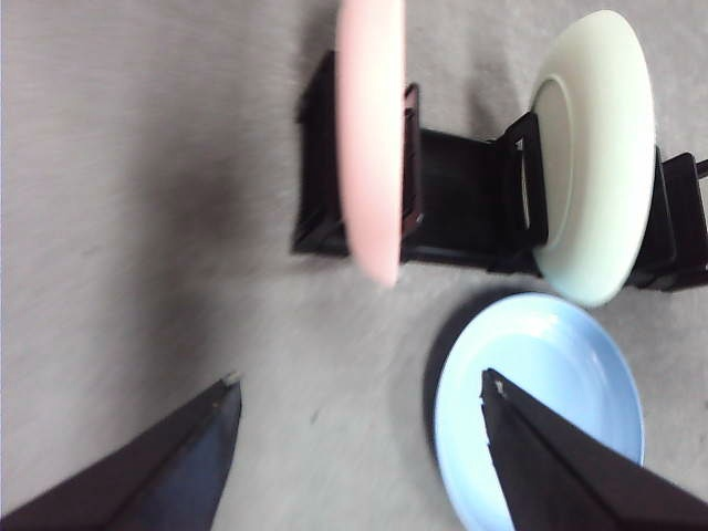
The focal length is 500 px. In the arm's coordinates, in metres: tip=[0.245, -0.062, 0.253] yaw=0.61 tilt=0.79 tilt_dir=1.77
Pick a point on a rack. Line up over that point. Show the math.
Rack: pixel (465, 199)
Where the gripper would land: (232, 426)
Error right in the picture ≈ 0.177 m
Error up in the picture ≈ 0.187 m
Picture right, in the arm's axes = (cos(yaw), sin(yaw)) = (cos(0.61), sin(0.61)) = (0.820, 0.573)
Picture up, in the arm's axes = (-sin(yaw), cos(yaw)) = (-0.573, 0.820)
Move = error right × picture right + error up × picture up = 0.177 × (0.820, 0.573) + 0.187 × (-0.573, 0.820) = (0.038, 0.255) m
New position = tip + move = (0.245, -0.062) + (0.038, 0.255) = (0.283, 0.193) m
Length of the move = √(0.038² + 0.255²) = 0.258 m
Already lined up (within 0.02 m)? 0.258 ≥ 0.02, so no
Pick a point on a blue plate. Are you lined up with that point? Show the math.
Blue plate: pixel (542, 382)
Where the gripper would land: (232, 426)
Error right in the picture ≈ 0.250 m
Error up in the picture ≈ 0.039 m
Picture right, in the arm's axes = (cos(yaw), sin(yaw)) = (cos(0.61), sin(0.61)) = (0.820, 0.573)
Picture up, in the arm's axes = (-sin(yaw), cos(yaw)) = (-0.573, 0.820)
Move = error right × picture right + error up × picture up = 0.250 × (0.820, 0.573) + 0.039 × (-0.573, 0.820) = (0.183, 0.175) m
New position = tip + move = (0.245, -0.062) + (0.183, 0.175) = (0.428, 0.113) m
Length of the move = √(0.183² + 0.175²) = 0.253 m
Lined up (within 0.02 m)? 0.253 ≥ 0.02, so no
